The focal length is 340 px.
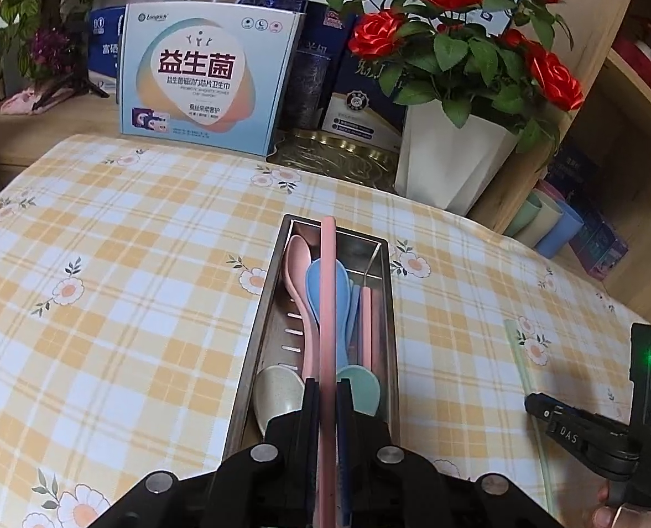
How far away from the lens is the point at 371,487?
0.216 ft

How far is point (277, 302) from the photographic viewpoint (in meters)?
0.276

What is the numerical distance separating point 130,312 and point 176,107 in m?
0.378

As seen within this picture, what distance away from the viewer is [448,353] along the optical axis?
29.0 centimetres

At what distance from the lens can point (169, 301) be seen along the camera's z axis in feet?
0.819

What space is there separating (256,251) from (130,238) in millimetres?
125

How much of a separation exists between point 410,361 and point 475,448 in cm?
9.3

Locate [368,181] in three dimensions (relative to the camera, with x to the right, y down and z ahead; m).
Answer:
(0.069, -0.136, 0.547)

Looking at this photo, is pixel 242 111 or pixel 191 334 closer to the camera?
pixel 191 334

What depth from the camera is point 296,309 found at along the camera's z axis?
11.00 inches

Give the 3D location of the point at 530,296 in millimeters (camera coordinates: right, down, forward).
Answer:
(279, 38, 404)

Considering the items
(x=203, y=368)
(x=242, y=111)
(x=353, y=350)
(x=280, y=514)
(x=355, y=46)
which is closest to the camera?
(x=280, y=514)

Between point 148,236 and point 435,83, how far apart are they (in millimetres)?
356

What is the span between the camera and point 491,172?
0.427m

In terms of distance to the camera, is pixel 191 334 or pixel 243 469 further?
pixel 191 334

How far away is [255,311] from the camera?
0.266 meters

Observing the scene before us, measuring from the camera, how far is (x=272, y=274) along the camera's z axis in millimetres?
245

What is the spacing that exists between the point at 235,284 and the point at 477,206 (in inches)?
15.94

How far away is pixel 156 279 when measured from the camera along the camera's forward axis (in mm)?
261

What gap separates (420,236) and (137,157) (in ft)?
1.255

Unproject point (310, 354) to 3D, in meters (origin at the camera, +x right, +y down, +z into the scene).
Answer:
(-0.010, 0.061, 0.224)

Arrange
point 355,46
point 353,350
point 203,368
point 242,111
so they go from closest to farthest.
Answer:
1. point 203,368
2. point 353,350
3. point 355,46
4. point 242,111
